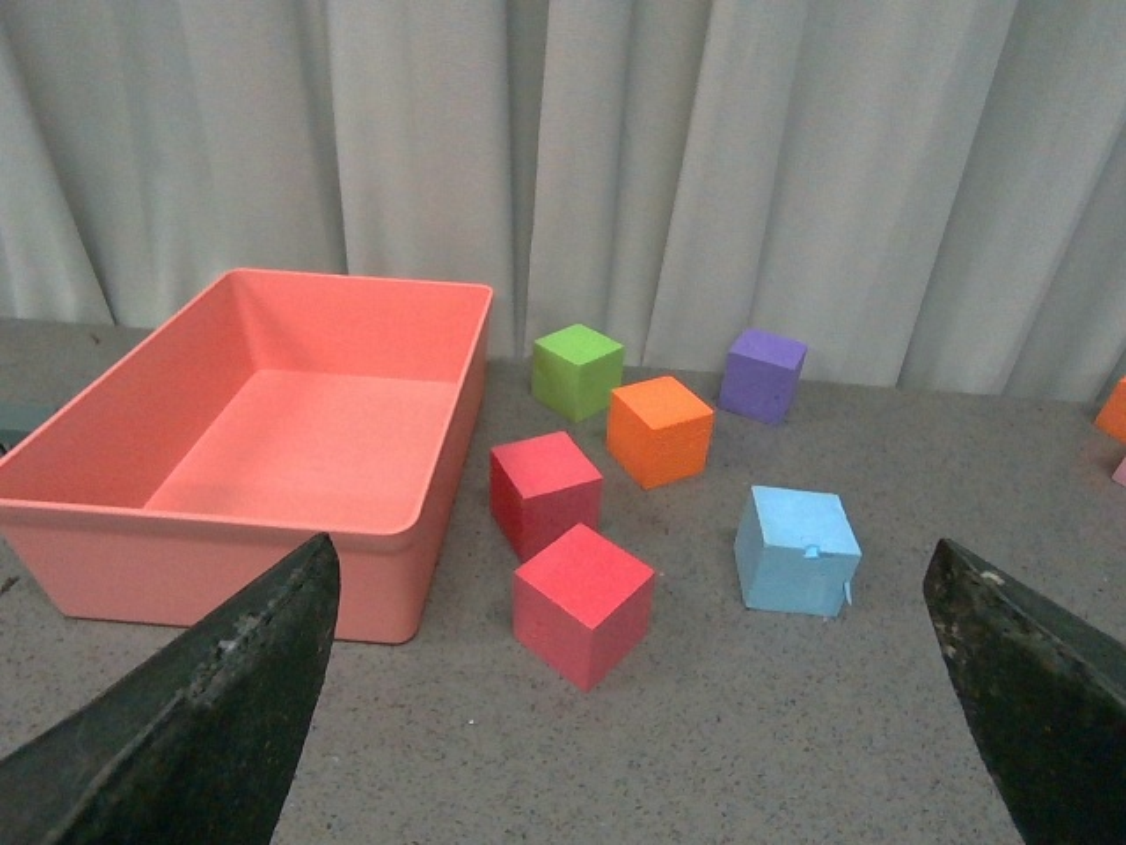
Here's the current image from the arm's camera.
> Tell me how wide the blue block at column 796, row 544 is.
The width across the blue block at column 796, row 544 works out to 82 mm.
